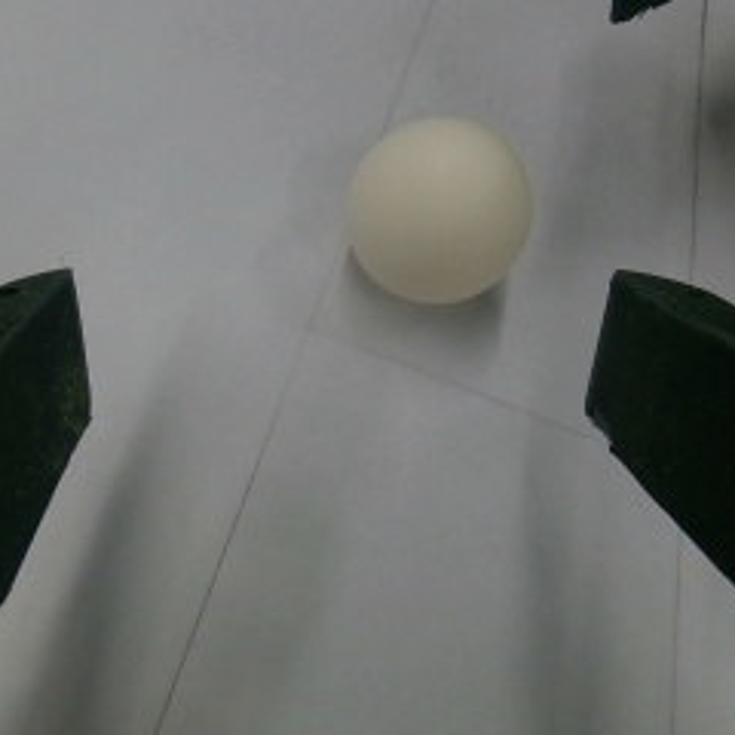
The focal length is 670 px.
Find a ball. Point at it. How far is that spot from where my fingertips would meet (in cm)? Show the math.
Where the fingertips would meet: pixel (325, 338), depth ≈ 10.8 cm
Ball: pixel (439, 212), depth ≈ 13.0 cm
Ahead = object depth − fingertip depth = 13.0 − 10.8 = 2.2 cm
Right of the fingertips ≈ 2.3 cm
Down from the fingertips ≈ -2.6 cm
Distance = √(ahead² + right² + down²) = √(2.2² + 2.3² + (-2.6)²) = 4.1 cm
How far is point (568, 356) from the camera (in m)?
0.162
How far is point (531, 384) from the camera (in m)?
0.157
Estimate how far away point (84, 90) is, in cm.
17.3
